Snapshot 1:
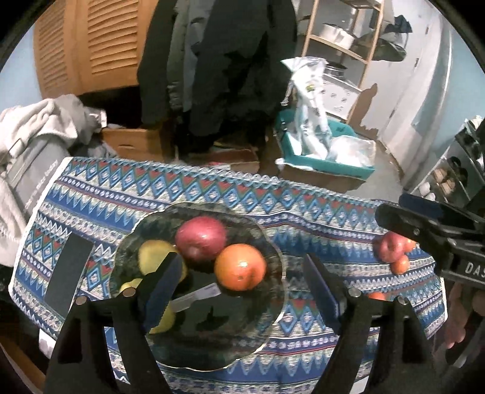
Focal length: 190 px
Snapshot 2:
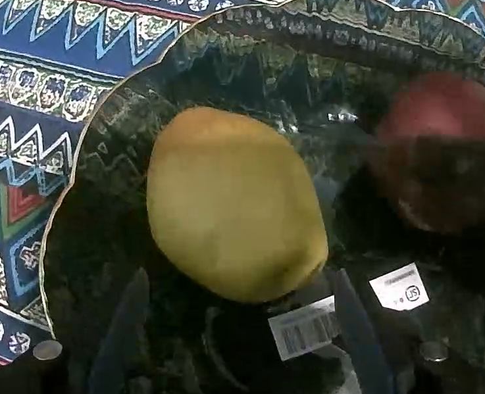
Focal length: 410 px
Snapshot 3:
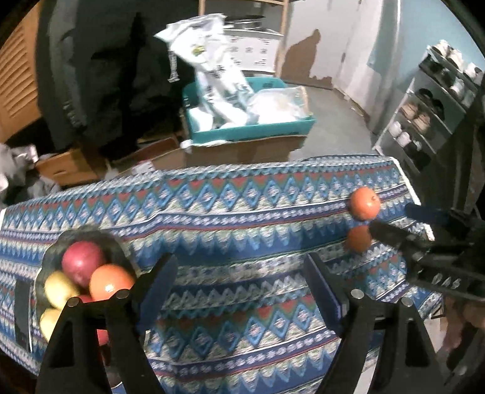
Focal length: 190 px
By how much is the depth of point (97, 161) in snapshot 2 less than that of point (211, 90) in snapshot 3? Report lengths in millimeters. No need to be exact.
306 mm
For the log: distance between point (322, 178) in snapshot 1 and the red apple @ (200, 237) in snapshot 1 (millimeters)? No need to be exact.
465 mm
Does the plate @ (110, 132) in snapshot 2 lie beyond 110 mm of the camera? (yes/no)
yes
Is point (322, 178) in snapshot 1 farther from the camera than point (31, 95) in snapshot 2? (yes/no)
yes
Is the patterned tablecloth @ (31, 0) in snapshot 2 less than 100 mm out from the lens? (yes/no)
no
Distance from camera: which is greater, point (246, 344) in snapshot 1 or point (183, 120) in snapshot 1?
point (183, 120) in snapshot 1
